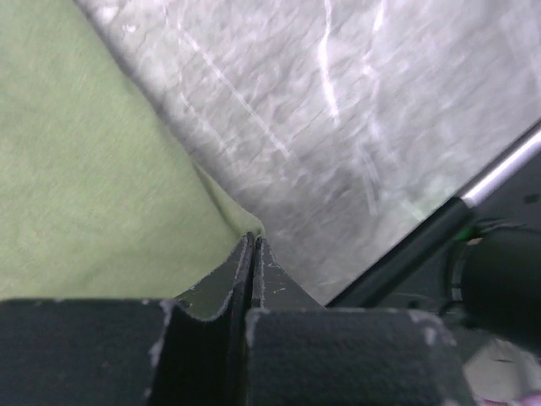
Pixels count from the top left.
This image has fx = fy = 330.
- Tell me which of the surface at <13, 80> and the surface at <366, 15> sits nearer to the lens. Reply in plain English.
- The surface at <13, 80> is in front.
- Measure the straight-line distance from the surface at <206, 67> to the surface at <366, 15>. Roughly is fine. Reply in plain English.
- approx 95 millimeters
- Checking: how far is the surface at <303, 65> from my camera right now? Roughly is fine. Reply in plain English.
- Close to 179 millimeters.
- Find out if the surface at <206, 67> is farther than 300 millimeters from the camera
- nope
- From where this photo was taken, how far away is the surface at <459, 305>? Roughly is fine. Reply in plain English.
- Looks like 187 millimeters.
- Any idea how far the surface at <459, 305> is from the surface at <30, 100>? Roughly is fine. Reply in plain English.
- roughly 248 millimeters
